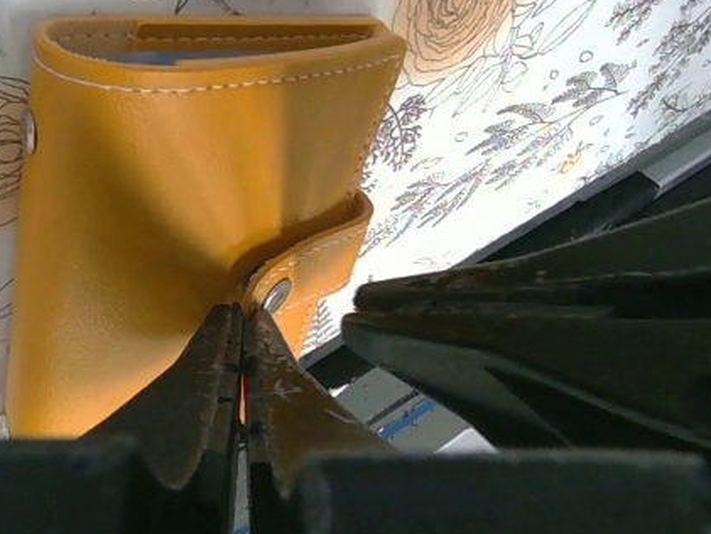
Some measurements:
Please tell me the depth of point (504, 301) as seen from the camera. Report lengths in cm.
12.3 centimeters

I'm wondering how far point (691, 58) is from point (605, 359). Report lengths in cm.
20.2 centimeters

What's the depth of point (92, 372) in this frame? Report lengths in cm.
13.5 centimeters

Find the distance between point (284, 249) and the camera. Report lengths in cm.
14.7 centimeters

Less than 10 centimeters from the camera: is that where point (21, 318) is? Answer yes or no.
no

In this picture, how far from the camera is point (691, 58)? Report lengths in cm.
26.6 centimeters

